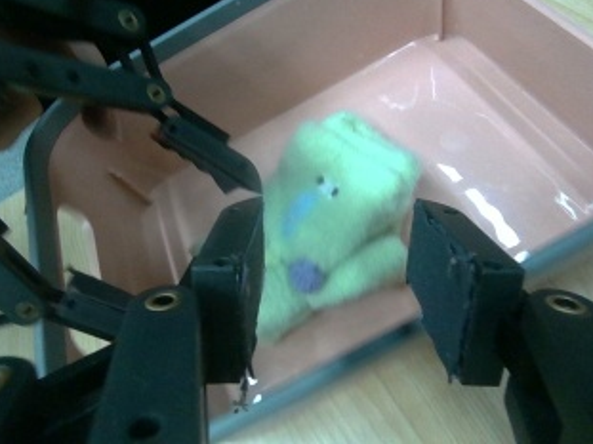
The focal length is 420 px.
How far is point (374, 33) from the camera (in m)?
0.263
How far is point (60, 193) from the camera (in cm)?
21.5
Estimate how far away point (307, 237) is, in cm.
18.6
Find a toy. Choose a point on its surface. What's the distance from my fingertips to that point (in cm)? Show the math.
Where the fingertips would meet: pixel (329, 239), depth ≈ 11.2 cm
Toy: pixel (332, 223), depth ≈ 18.4 cm
Ahead = object depth − fingertip depth = 18.4 − 11.2 = 7.2 cm
Right of the fingertips ≈ 0.7 cm
Down from the fingertips ≈ -0.3 cm
Distance = √(ahead² + right² + down²) = √(7.2² + 0.7² + (-0.3)²) = 7.2 cm
